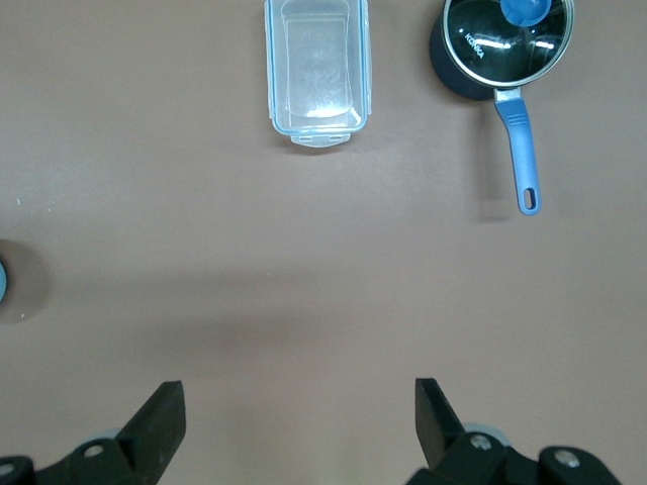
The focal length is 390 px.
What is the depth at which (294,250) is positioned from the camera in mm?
618

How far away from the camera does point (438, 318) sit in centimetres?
62.8

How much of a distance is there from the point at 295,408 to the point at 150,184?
0.429 metres

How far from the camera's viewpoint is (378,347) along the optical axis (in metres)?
0.631

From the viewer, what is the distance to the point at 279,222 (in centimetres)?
61.5

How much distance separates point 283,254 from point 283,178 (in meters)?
0.119

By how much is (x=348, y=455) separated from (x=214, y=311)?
0.326m

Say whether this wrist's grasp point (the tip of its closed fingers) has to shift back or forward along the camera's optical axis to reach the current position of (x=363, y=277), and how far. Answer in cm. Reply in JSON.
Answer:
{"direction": "forward", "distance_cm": 45.8}

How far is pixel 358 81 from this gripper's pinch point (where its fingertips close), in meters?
0.467

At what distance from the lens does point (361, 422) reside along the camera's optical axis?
0.642 meters

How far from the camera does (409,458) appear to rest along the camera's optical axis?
649 millimetres

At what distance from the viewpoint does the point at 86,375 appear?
63.6cm

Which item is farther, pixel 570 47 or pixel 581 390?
pixel 581 390

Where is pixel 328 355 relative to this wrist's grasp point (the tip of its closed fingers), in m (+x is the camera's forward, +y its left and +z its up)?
(0.468, -0.014, -0.120)

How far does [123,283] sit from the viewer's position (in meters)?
0.623

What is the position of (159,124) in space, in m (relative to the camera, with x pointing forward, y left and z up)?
(0.602, 0.258, 0.185)

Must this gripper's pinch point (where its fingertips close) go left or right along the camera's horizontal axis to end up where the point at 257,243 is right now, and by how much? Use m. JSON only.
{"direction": "left", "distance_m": 0.097}

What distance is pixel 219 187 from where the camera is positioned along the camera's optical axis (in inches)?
24.02

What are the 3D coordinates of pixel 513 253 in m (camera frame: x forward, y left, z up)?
(0.620, -0.297, -0.014)

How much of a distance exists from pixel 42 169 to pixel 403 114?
569 millimetres

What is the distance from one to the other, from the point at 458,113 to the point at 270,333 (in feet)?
1.492

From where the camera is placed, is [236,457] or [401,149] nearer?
[401,149]

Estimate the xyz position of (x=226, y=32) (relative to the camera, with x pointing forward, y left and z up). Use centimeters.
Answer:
(59.0, 15.1, 32.2)

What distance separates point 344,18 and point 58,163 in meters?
0.485
